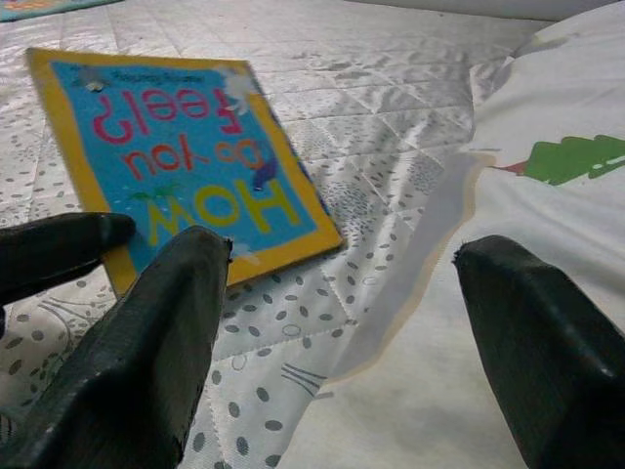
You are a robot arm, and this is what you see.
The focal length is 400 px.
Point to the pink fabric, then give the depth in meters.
I don't see the pink fabric anywhere in the frame.

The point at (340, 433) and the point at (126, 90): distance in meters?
0.267 m

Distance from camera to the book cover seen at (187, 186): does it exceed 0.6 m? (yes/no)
no

